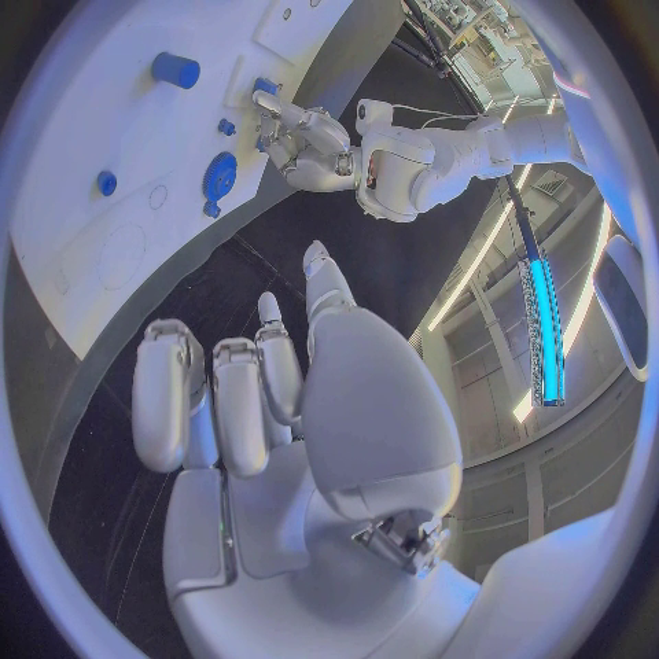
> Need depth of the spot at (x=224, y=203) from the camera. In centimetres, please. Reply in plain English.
The spot at (x=224, y=203) sits 28.0 cm from the camera.
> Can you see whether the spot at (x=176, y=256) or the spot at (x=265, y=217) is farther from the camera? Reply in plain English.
In this photo, of the spot at (x=176, y=256) and the spot at (x=265, y=217), the more distant one is the spot at (x=265, y=217).
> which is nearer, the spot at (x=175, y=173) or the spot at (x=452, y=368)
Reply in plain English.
Of the two, the spot at (x=175, y=173) and the spot at (x=452, y=368), the one nearest the camera is the spot at (x=175, y=173).
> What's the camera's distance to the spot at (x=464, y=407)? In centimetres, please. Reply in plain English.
Seen from the camera, the spot at (x=464, y=407) lies at a depth of 220.9 cm.
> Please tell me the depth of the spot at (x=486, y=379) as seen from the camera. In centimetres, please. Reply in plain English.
The spot at (x=486, y=379) sits 202.8 cm from the camera.
